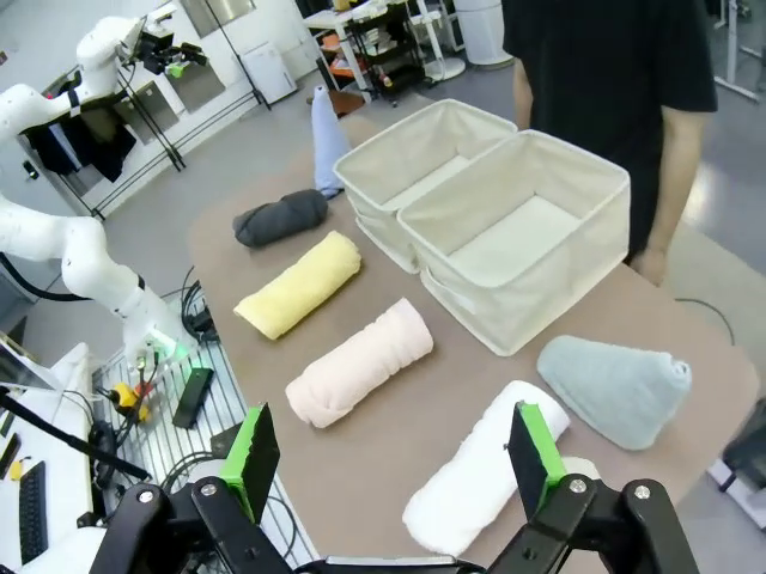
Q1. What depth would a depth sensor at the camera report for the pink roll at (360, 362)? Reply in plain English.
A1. From the viewpoint of this photo, the pink roll at (360, 362) is 565 mm away.

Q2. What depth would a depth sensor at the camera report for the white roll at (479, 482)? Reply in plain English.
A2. From the viewpoint of this photo, the white roll at (479, 482) is 418 mm away.

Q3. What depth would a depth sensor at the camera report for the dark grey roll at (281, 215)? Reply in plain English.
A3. From the viewpoint of this photo, the dark grey roll at (281, 215) is 869 mm away.

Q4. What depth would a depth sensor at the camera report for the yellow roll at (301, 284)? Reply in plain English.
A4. From the viewpoint of this photo, the yellow roll at (301, 284) is 712 mm away.

